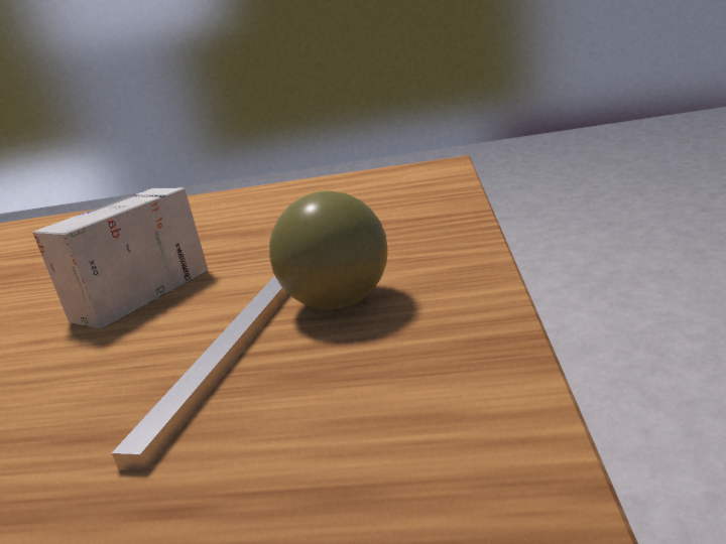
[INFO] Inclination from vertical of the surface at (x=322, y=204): 68°
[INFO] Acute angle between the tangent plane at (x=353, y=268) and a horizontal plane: 89°
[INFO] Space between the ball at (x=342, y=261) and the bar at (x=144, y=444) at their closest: 0.012 m
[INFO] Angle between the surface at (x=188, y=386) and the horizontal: 0°
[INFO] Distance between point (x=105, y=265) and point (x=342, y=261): 0.163 m
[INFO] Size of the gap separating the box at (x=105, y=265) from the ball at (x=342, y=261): 0.102 m
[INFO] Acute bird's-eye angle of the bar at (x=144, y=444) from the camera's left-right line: 76°
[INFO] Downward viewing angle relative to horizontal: 22°
